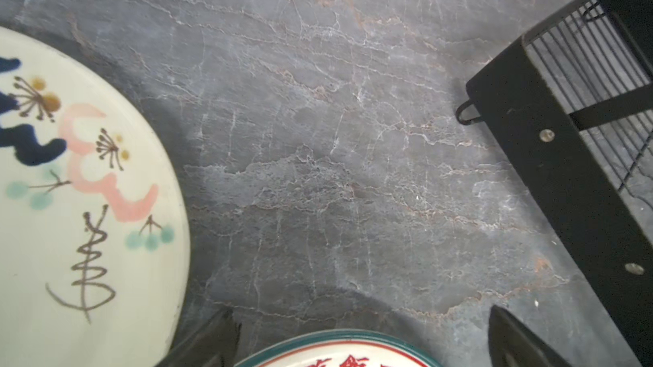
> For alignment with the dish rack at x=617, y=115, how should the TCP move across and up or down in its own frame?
Right: 13.5 cm; up: 4.5 cm
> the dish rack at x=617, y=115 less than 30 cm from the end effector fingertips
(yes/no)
Yes
